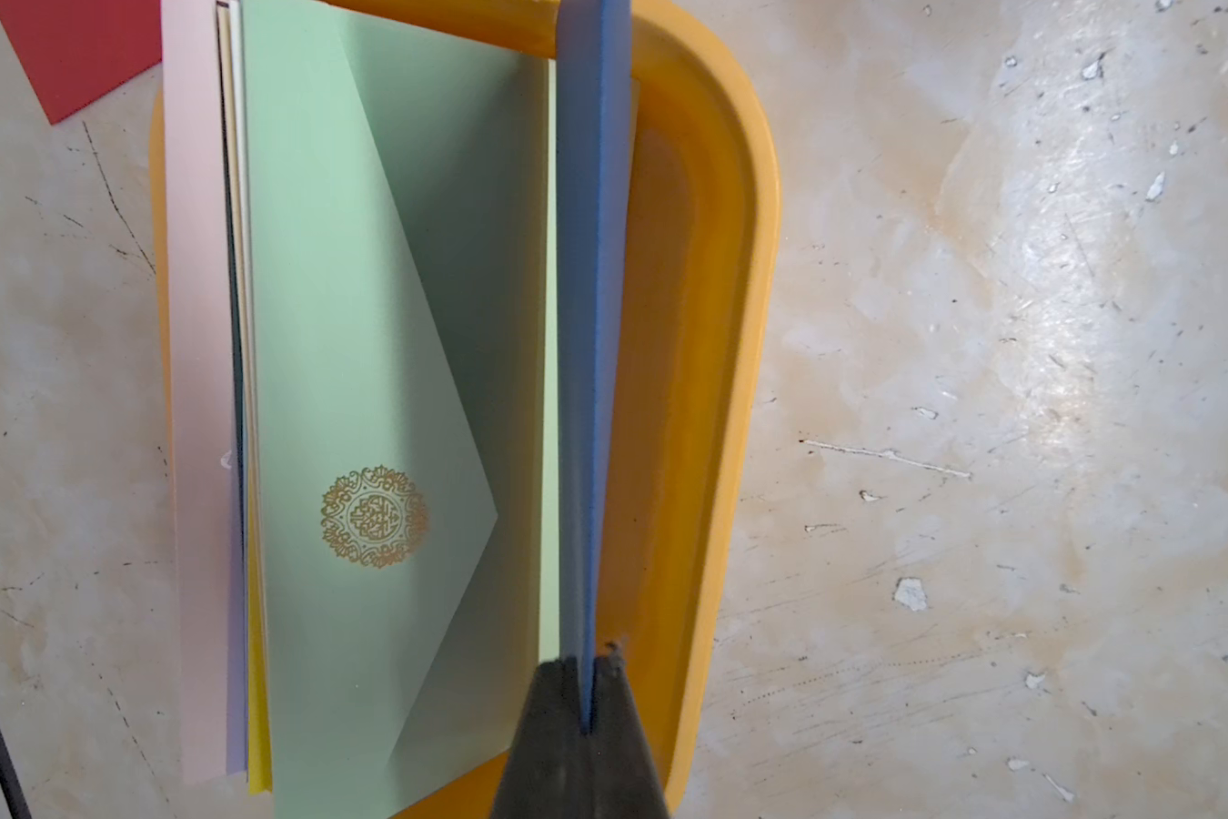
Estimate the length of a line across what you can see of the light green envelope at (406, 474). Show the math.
True size ~ 20.9 cm
Opposite edges: (395, 23), (414, 801)
Size in pixels = sqrt((414 - 395)**2 + (801 - 23)**2) = 778 px
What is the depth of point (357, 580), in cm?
16.3
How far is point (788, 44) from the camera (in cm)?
19.3
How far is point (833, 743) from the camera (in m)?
0.25
